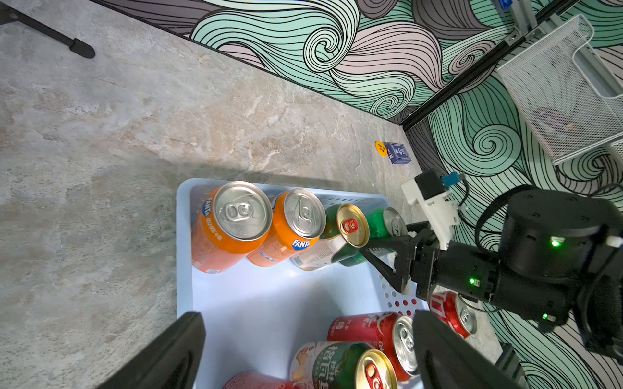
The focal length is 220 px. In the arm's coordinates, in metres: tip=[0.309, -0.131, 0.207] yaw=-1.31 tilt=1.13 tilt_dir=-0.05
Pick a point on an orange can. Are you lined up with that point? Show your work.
Orange can: at (234, 219)
Spot straight below the gripper: (209, 336)
Gap right in the picture ≈ -0.020 m, ignoring height (the point only appears right of the landing spot because of the viewpoint)
Gap up in the picture ≈ 0.078 m
Picture right, in the arm's axes = (cos(yaw), sin(yaw)) = (cos(-1.31), sin(-1.31)) = (0.258, -0.966)
Picture up, in the arm's axes = (-sin(yaw), cos(yaw)) = (0.966, 0.258)
Move = gap right × picture right + gap up × picture up = -0.020 × (0.258, -0.966) + 0.078 × (0.966, 0.258) = (0.070, 0.039) m
Target = tip + move = (0.309, -0.131) + (0.070, 0.039) = (0.379, -0.092) m
Length of the move = √(0.070² + 0.039²) = 0.080 m
Lined up (within 0.02 m)? 0.080 ≥ 0.02, so no
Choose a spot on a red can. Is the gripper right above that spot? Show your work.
Red can: at (386, 328)
Spot straight below the gripper: (209, 336)
Gap right in the picture ≈ 0.165 m
Gap up in the picture ≈ 0.006 m
Picture right, in the arm's axes = (cos(yaw), sin(yaw)) = (cos(-1.31), sin(-1.31)) = (0.258, -0.966)
Picture up, in the arm's axes = (-sin(yaw), cos(yaw)) = (0.966, 0.258)
Move = gap right × picture right + gap up × picture up = 0.165 × (0.258, -0.966) + 0.006 × (0.966, 0.258) = (0.048, -0.158) m
Target = tip + move = (0.309, -0.131) + (0.048, -0.158) = (0.357, -0.289) m
Length of the move = √(0.048² + (-0.158)²) = 0.165 m
Lined up (within 0.02 m)? 0.165 ≥ 0.02, so no
